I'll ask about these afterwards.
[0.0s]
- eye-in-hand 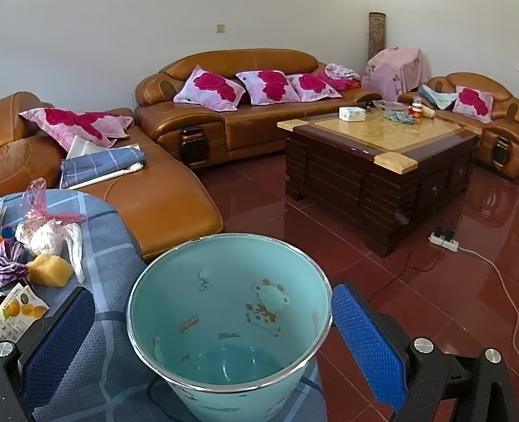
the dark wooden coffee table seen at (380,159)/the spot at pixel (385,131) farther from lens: spot at pixel (385,131)
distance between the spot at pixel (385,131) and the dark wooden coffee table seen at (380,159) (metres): 0.43
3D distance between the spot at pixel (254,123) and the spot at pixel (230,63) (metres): 0.84
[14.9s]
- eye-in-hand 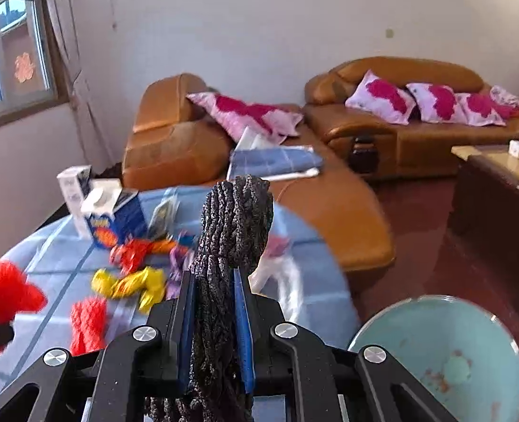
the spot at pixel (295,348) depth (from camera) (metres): 0.07
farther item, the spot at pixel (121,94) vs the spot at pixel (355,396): spot at pixel (121,94)
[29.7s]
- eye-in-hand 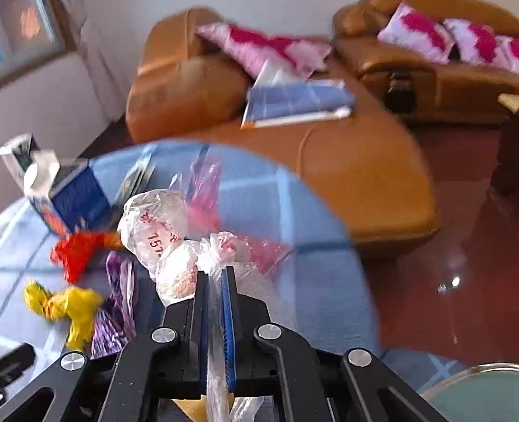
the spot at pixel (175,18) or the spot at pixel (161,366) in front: spot at pixel (161,366)
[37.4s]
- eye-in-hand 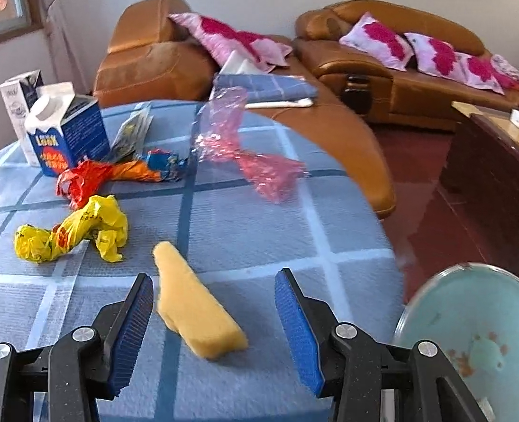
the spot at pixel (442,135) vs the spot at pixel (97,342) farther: spot at pixel (442,135)
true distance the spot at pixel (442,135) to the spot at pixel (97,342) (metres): 2.29
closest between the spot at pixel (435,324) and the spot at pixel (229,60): spot at pixel (435,324)
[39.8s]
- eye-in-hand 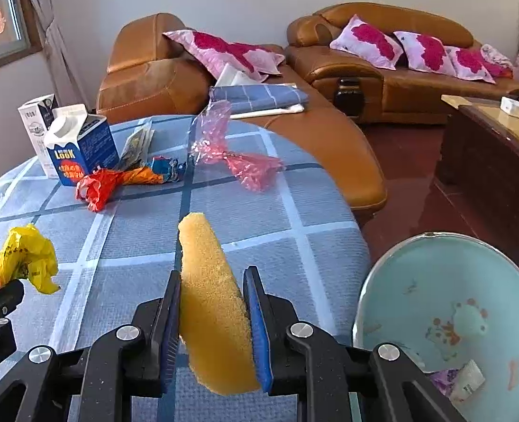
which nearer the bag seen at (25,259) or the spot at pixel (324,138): bag seen at (25,259)
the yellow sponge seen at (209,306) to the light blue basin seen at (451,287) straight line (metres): 0.31
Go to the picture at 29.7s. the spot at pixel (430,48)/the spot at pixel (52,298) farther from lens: spot at pixel (430,48)
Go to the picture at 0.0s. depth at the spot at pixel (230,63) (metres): 2.43
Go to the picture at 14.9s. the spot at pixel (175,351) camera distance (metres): 0.07
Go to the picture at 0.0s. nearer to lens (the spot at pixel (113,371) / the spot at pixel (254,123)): spot at pixel (113,371)
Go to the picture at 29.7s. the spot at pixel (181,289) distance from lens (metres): 0.12
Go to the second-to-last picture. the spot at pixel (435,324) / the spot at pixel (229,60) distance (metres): 1.23
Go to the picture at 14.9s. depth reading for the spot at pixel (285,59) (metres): 2.34
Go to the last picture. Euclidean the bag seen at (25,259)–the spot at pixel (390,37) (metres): 2.60
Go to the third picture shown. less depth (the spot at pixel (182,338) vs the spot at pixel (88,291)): spot at pixel (182,338)
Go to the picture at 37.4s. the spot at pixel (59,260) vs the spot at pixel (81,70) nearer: spot at pixel (59,260)
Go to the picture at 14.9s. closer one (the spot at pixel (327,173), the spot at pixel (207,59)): spot at pixel (327,173)
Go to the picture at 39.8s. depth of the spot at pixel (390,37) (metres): 1.92
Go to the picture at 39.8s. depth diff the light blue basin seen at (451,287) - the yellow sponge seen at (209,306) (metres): 0.18
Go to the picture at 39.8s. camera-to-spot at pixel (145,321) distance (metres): 0.08
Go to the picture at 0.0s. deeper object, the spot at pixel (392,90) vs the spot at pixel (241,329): spot at pixel (392,90)
